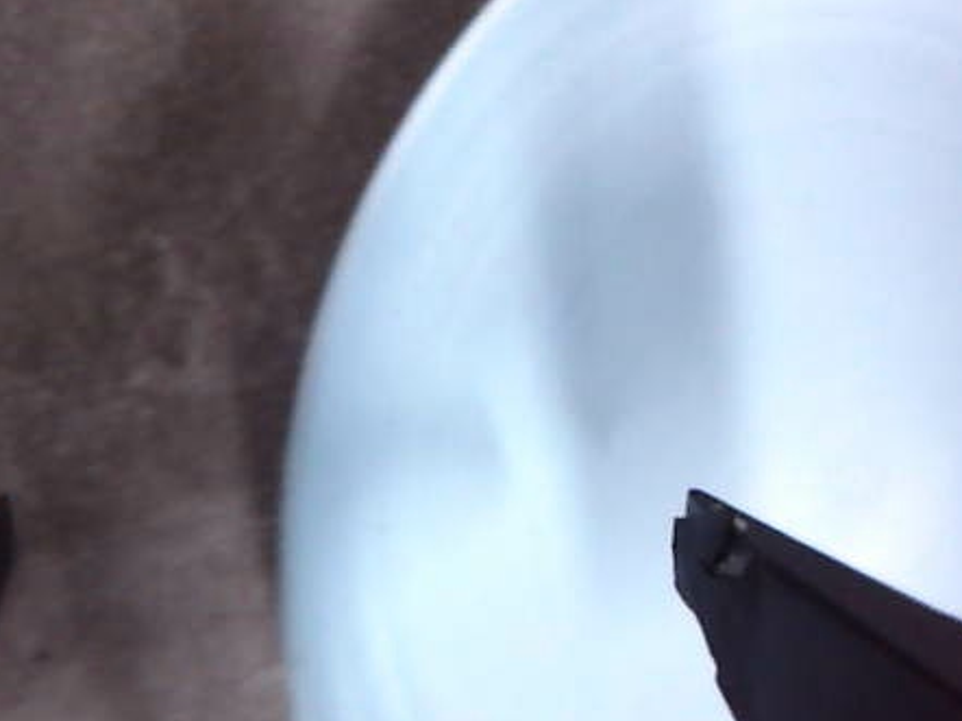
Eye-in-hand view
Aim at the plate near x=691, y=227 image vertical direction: Up
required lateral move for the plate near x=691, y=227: Right
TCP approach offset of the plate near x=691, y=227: 0.041 m
